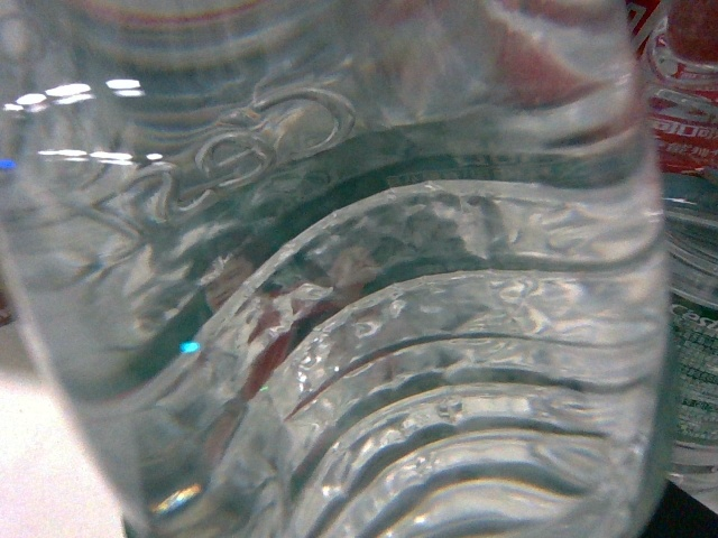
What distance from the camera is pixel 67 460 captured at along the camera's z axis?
232 millimetres

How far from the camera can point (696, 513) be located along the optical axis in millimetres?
63

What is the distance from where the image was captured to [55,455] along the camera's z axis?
235mm

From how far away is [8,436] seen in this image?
25.0 cm
